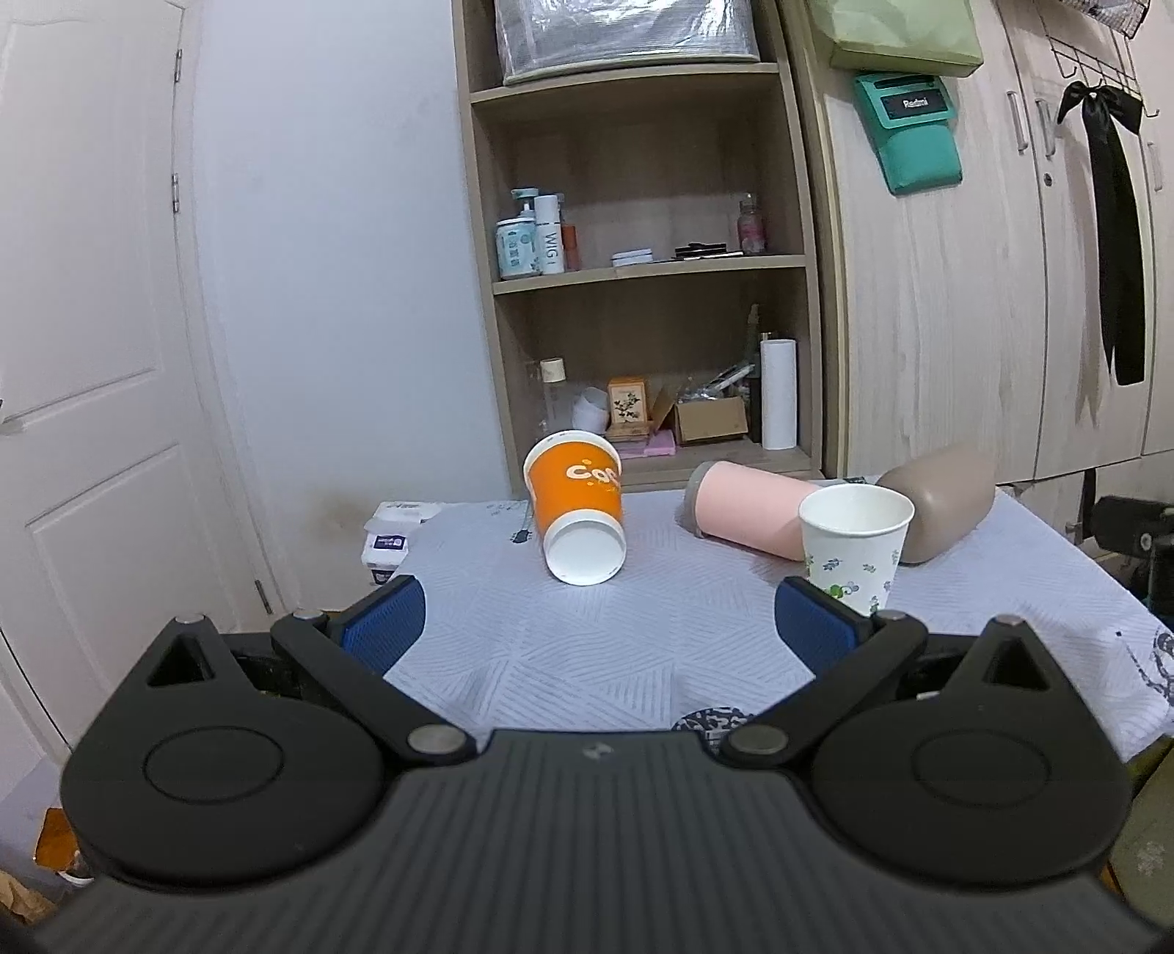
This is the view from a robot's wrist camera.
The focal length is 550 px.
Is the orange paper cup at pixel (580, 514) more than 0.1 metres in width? no
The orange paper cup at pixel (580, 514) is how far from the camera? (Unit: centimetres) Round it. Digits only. 38
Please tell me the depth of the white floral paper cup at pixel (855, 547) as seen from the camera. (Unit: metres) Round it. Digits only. 0.27
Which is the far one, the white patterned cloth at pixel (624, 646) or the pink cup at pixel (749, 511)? pink cup
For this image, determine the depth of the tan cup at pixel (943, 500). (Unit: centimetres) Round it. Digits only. 33
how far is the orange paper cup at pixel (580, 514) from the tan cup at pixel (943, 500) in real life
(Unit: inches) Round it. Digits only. 10
